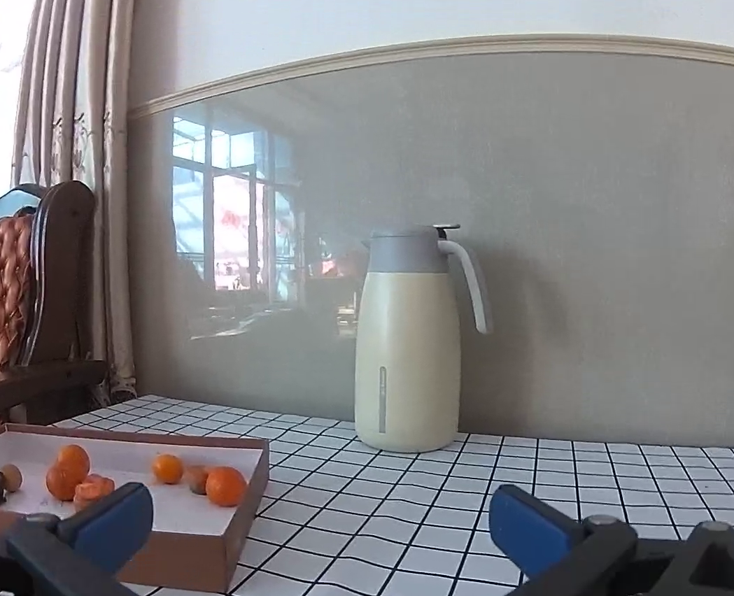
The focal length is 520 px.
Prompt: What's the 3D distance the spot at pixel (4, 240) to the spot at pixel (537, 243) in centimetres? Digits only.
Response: 92.9

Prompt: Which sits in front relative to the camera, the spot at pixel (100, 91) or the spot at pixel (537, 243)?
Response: spot at pixel (537, 243)

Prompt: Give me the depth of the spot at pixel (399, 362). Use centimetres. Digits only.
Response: 60.7

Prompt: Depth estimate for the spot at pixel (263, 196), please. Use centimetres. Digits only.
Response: 83.4

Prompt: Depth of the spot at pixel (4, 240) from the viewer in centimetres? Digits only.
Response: 82.5

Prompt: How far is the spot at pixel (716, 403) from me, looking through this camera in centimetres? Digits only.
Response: 60.1

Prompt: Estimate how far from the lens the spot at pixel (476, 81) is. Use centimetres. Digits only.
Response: 71.3

